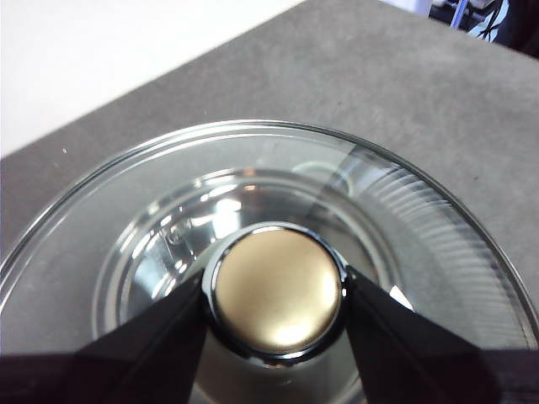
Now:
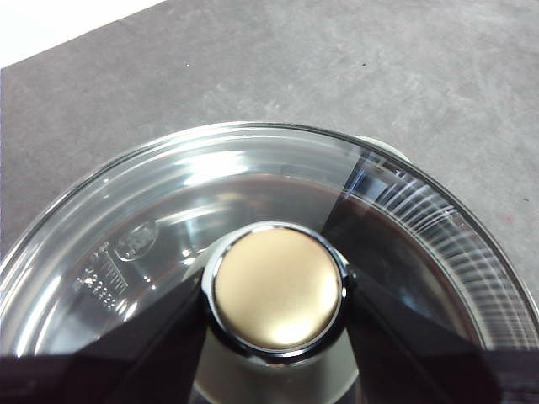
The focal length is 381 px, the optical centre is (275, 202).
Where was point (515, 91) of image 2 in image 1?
[460, 117]
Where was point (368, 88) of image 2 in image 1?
[342, 122]
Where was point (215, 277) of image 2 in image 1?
moved
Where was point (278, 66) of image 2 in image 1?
[273, 108]
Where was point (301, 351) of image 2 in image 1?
moved
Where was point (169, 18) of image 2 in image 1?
[190, 77]
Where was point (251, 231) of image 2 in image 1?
moved
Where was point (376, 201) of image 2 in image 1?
[317, 195]
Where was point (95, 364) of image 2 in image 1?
on the gripper
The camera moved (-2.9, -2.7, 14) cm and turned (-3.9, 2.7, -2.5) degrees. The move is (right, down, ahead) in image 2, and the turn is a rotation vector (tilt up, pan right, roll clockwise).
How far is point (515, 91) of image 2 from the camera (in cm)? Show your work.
In image 1: (460, 117)
Lens distortion: small
With the camera's turn undone = (460, 117) rotated by (3.9, -2.7, 2.5) degrees = (445, 99)
Disparity in x = 445 - 515 = -70 px
Pixels from centre = 445 - 275 = 170 px
Depth = (focal length · move right - pixels from centre · move ahead) / disparity = (381 · (-2.9) - 170 · 14) / (-70) = (-1104.9 - 2380) / (-70) = -3484.9 / (-70) = 49.8 cm
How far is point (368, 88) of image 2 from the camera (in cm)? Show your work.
In image 1: (342, 122)
Lens distortion: small
With the camera's turn undone = (342, 122) rotated by (3.9, -2.7, 2.5) degrees = (329, 98)
Disparity in x = 329 - 368 = -39 px
Pixels from centre = 329 - 275 = 54 px
Depth = (focal length · move right - pixels from centre · move ahead) / disparity = (381 · (-2.9) - 54 · 14) / (-39) = (-1104.9 - 756) / (-39) = -1860.9 / (-39) = 47.7 cm
